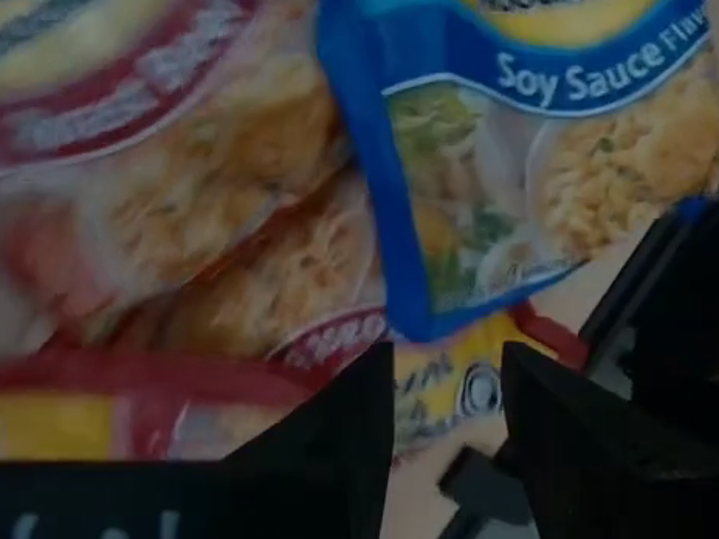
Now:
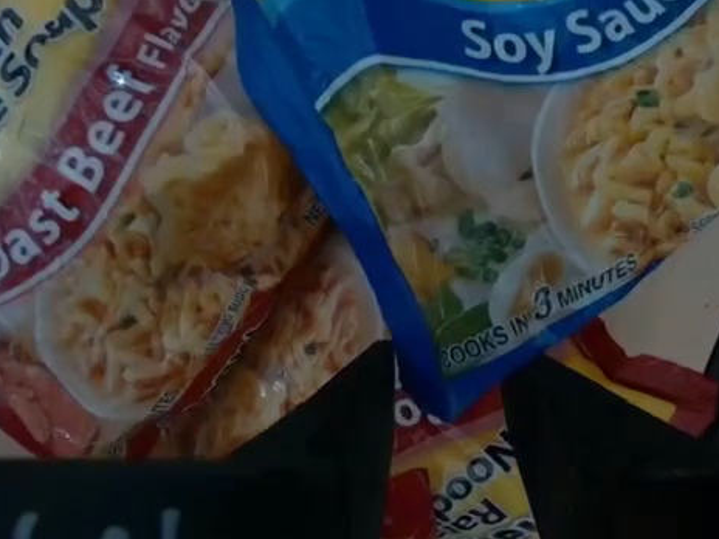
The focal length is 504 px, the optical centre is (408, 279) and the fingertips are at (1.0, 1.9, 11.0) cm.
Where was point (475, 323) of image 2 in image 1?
[465, 280]
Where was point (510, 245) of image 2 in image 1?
[502, 231]
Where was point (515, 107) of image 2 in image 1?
[521, 129]
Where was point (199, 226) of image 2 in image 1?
[250, 143]
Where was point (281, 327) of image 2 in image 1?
[281, 238]
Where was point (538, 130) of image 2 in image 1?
[533, 151]
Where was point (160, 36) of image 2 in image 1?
out of view
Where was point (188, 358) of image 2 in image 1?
[209, 251]
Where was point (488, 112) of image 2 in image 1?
[506, 130]
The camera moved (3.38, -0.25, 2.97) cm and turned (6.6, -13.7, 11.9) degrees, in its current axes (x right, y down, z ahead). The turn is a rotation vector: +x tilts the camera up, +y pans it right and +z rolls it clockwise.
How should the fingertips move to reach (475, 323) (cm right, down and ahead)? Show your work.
In image 1: (465, 280)
Lens distortion: small
Corrected for the turn = (465, 280) rotated by (-6.6, 13.7, -11.9) degrees = (598, 314)
Parallax in x = 598 − 475 = 123 px
Pixels from centre = 598 − 408 = 190 px
Depth = (focal length × move right − pixels from centre × move ahead) / parallax = (504 × 3.38 − 190 × 2.97) / 123 = (1703.52 − 564.3) / 123 = 1139.22 / 123 = 9.3 cm
Right of the camera = (x − centre x) × depth / focal length = (475 − 408) × 9.3 / 504 = 1.2 cm
Down from the camera = (y − centre y) × depth / focal length = (323 − 279) × 9.3 / 504 = 0.8 cm
From the fingertips = (right, down, depth) − fingertips = (1.2, 0.8, 9.3) − (1.0, 1.9, 11.0) = (0.2, -1.1, -1.7) cm
If I closed now, would that point be between the fingertips? maybe
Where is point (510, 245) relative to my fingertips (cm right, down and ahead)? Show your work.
In image 1: (502, 231)
Lens distortion: small
Corrected for the turn = (502, 231) rotated by (-6.6, 13.7, -11.9) degrees = (626, 255)
Parallax in x = 626 − 510 = 116 px
Pixels from centre = 626 − 408 = 218 px
Depth = (focal length × move right − pixels from centre × move ahead) / parallax = (504 × 3.38 − 218 × 2.97) / 116 = (1703.52 − 647.46) / 116 = 1056.06 / 116 = 9.1 cm
Right of the camera = (x − centre x) × depth / focal length = (510 − 408) × 9.1 / 504 = 1.8 cm
Down from the camera = (y − centre y) × depth / focal length = (245 − 279) × 9.1 / 504 = -0.6 cm
From the fingertips = (right, down, depth) − fingertips = (1.8, -0.6, 9.1) − (1.0, 1.9, 11.0) = (0.8, -2.5, -1.9) cm
If I closed now, would that point be between the fingertips? no
